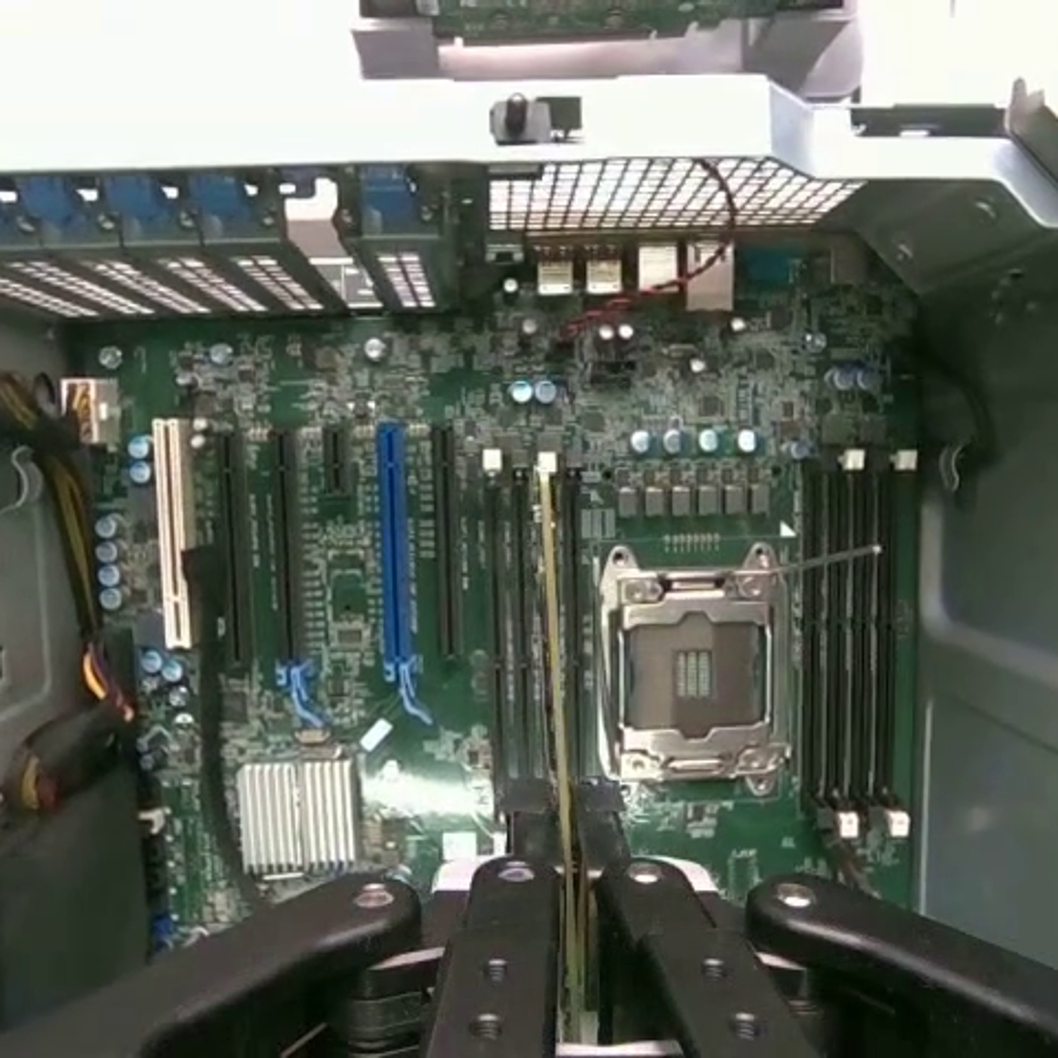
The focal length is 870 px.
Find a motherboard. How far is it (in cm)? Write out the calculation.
Pixel: (380, 474)
Edges: (109, 620), (913, 574)
Apparent size = √((913 − 109)² + (620 − 574)²) = 805 px
True size ≈ 32.3 cm
Depth = focal length × true size ÷ apparent size = 870 × 32.3 ÷ 805 = 34.9 cm
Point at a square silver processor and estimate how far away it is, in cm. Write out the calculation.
Pixel: (693, 682)
Edges: (691, 570), (694, 780)
Apparent size = √((694 − 691)² + (780 − 570)²) = 210 px
True size ≈ 8.5 cm
Depth = focal length × true size ÷ apparent size = 870 × 8.5 ÷ 210 = 35.2 cm
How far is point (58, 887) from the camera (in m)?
0.267
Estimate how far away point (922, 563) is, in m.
0.352
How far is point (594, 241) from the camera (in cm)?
30.8
